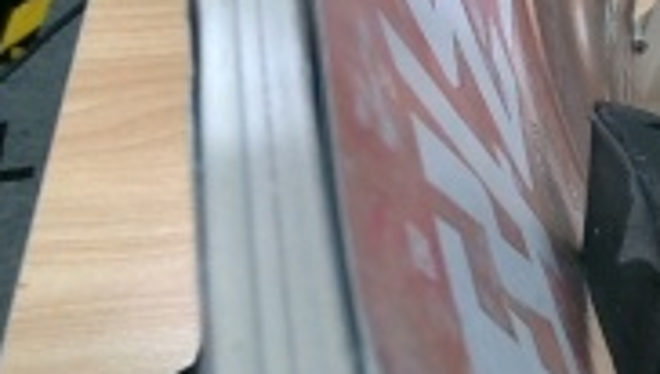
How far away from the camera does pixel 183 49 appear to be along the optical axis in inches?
14.19

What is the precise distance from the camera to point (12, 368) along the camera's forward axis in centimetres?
29.5

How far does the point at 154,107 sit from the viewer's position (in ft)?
1.131

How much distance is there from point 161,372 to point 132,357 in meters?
0.012

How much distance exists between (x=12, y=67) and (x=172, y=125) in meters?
0.964

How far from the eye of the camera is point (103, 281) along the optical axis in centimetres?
30.7

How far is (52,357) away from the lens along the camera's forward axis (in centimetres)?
29.5

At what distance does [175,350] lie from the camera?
291 mm

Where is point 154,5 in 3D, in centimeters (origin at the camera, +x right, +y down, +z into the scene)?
(-8.1, -8.5, 37.5)

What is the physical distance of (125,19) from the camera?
372 mm

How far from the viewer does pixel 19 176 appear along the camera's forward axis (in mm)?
1111

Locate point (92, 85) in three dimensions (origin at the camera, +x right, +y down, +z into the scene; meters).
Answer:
(-0.101, -0.045, 0.354)

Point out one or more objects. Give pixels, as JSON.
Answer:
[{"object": "magazine", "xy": [444, 139]}]
